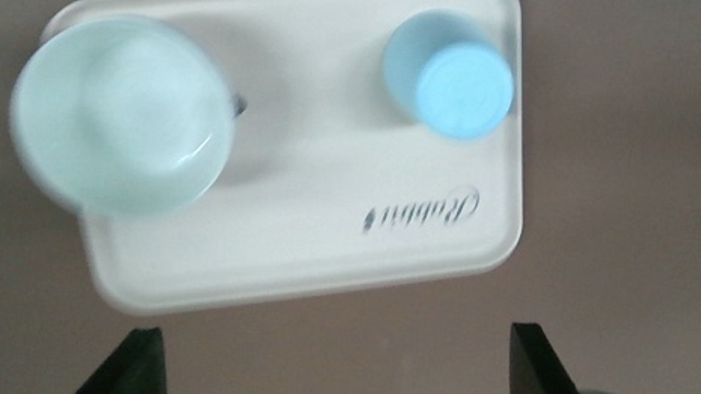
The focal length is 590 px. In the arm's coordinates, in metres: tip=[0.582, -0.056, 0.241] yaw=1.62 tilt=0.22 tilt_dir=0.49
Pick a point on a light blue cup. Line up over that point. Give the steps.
Light blue cup: at (448, 77)
Going straight down, the gripper lands at: (327, 105)
Error right in the image ≈ 0.065 m
Error up in the image ≈ 0.036 m
Image right, in the arm's axes = (cos(yaw), sin(yaw)) = (cos(1.62), sin(1.62)) = (-0.049, 0.999)
Image up, in the arm's axes = (-sin(yaw), cos(yaw)) = (-0.999, -0.049)
Move = error right * image right + error up * image up = 0.065 * (-0.049, 0.999) + 0.036 * (-0.999, -0.049) = (-0.039, 0.063) m
New position = tip + move = (0.582, -0.056) + (-0.039, 0.063) = (0.543, 0.007) m
Length of the move = sqrt((-0.039)^2 + 0.063^2) = 0.074 m
Already lined up (within 0.02 m)? 0.074 >= 0.02, so no
